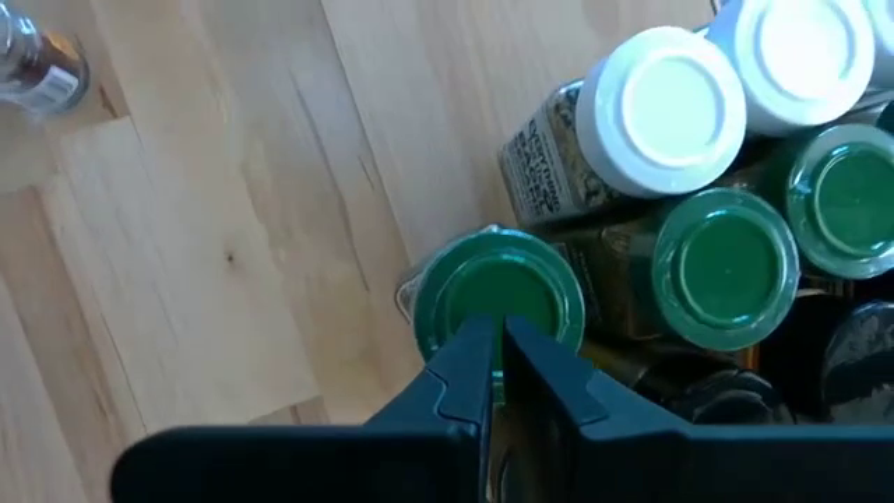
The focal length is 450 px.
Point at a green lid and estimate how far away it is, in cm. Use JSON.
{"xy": [497, 274], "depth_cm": 11.2}
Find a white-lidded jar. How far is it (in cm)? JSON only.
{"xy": [796, 44], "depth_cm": 12.4}
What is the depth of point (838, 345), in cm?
12.3
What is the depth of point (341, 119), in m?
0.26
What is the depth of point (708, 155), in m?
0.12
